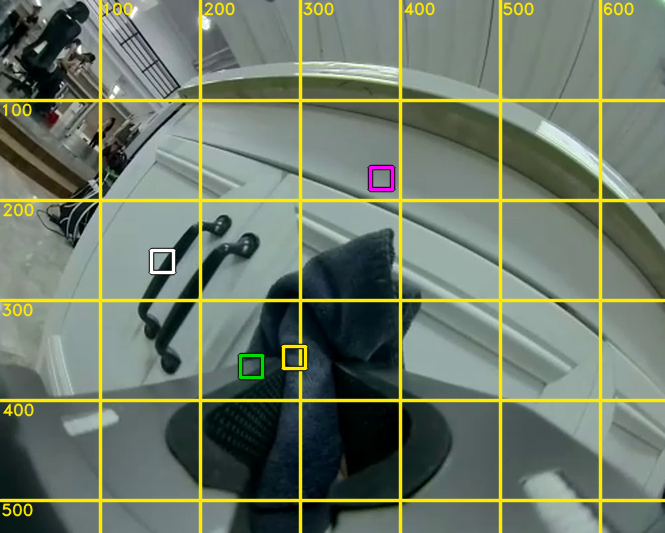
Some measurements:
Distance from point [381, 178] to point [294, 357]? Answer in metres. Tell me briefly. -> Roughly 0.131 m in a straight line.
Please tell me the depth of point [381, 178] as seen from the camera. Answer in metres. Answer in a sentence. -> It's about 0.138 m away.
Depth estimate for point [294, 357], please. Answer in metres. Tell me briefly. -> Close to 0.099 m.
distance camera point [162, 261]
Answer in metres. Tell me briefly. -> About 0.148 m.
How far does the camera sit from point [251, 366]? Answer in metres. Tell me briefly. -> Around 0.088 m.
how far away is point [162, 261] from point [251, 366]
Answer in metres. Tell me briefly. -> roughly 0.143 m
